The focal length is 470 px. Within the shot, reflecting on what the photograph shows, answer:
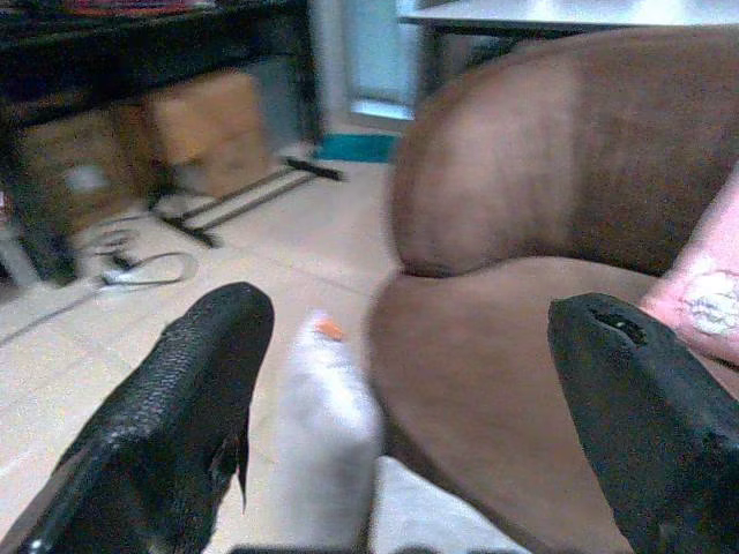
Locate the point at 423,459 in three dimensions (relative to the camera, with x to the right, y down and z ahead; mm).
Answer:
(58, 233, 601)

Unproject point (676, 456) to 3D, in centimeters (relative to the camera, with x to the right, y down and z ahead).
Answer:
(4.0, 2.4, 6.4)

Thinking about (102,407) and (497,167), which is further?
(497,167)

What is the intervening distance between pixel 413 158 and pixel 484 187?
5.08 inches

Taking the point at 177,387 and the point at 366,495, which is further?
the point at 366,495

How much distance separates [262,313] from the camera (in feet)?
0.323

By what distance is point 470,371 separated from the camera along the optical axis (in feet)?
2.090

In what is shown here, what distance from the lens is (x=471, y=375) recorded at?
63.1cm

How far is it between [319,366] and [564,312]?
0.616 m

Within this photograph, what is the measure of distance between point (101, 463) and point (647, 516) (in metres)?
0.079

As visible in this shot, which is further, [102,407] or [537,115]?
[537,115]

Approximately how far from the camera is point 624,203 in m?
0.796

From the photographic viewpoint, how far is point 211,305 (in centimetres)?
8.4

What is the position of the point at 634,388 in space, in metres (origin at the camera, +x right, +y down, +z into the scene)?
(0.039, 0.017, 0.071)

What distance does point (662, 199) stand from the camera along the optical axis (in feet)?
2.511

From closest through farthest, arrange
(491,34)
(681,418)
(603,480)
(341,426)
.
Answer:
(681,418), (603,480), (341,426), (491,34)

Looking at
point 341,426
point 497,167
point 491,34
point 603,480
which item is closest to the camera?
point 603,480

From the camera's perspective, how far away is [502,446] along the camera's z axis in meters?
0.559

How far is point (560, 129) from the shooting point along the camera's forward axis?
0.799 meters

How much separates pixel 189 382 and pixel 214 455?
0.013 metres

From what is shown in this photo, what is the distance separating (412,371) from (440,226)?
0.253m

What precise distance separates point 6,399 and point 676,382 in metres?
1.437

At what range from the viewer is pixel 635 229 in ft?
2.625
